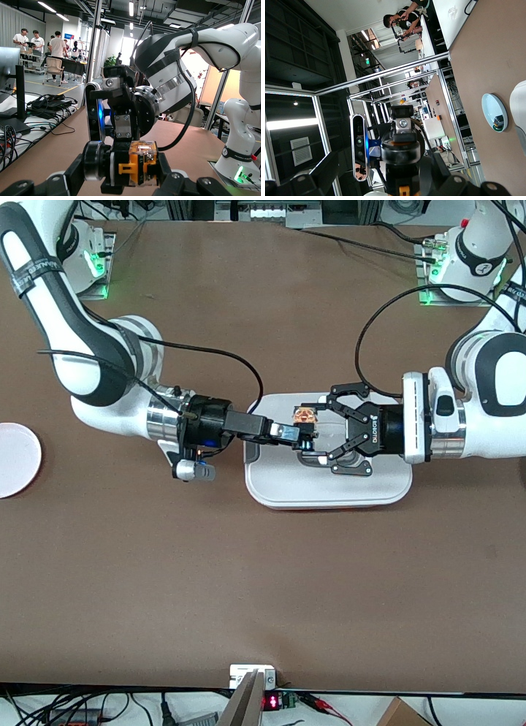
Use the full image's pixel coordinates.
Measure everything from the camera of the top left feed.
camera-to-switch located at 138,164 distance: 13 cm
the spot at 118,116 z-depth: 26 cm
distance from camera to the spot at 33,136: 84 cm
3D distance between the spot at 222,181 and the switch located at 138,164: 95 cm
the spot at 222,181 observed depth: 85 cm
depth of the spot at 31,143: 78 cm
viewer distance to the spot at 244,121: 81 cm
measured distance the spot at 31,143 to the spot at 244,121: 109 cm
